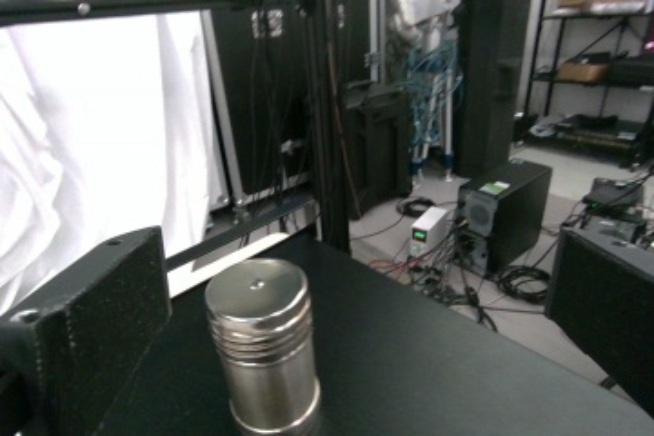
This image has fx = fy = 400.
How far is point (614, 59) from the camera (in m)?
2.335
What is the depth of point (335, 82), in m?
1.201
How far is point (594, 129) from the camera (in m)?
2.461
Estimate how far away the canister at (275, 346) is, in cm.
15.7
